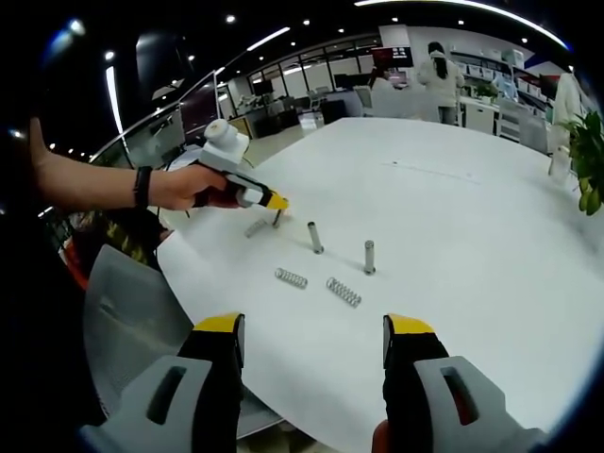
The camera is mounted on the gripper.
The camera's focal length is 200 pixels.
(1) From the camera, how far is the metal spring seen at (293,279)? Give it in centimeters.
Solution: 29.0
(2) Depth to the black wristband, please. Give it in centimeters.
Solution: 20.1
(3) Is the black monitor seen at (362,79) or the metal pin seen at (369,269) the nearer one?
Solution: metal pin
